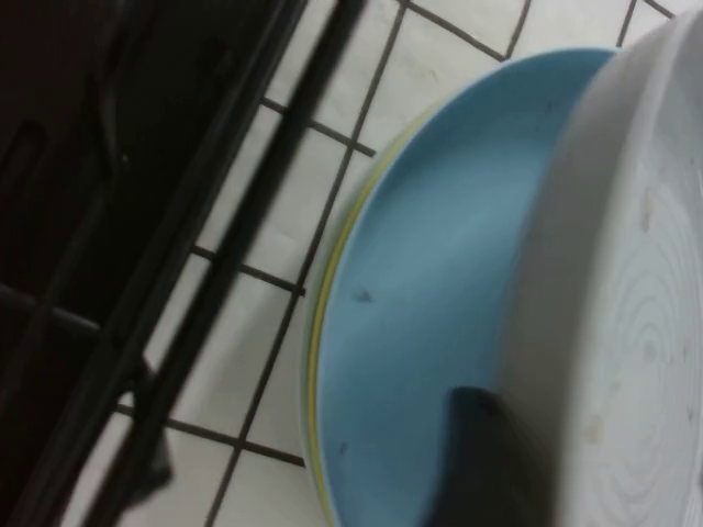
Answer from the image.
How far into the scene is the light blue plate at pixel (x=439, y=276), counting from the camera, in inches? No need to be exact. 8 in
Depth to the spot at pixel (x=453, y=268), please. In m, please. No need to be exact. 0.21 m
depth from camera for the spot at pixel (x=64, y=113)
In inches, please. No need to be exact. 7 in
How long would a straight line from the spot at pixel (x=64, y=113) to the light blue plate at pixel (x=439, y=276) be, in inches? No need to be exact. 5 in
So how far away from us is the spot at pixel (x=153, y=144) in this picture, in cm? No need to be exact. 19 cm
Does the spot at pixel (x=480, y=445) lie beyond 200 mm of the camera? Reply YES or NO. NO
